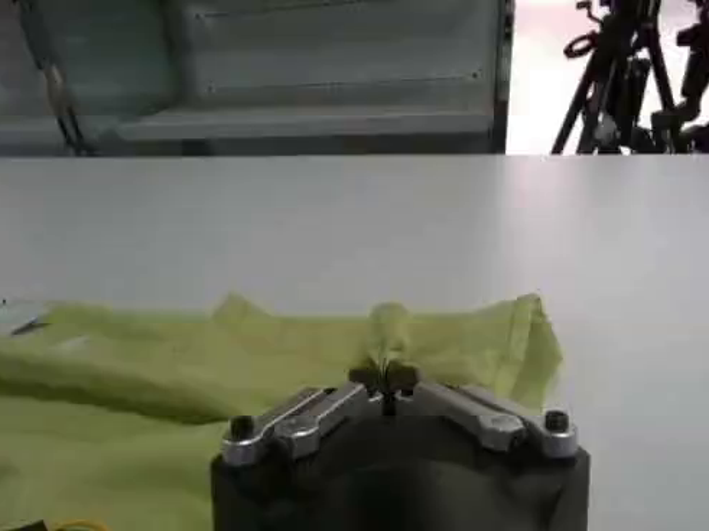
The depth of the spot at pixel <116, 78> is 1.220m.
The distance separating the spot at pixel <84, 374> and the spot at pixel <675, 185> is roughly 0.473m.
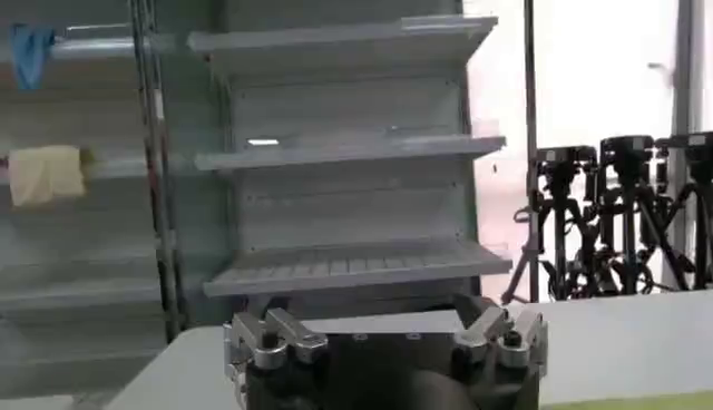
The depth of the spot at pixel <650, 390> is 0.361m.
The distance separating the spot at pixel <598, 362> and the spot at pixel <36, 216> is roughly 1.814m.
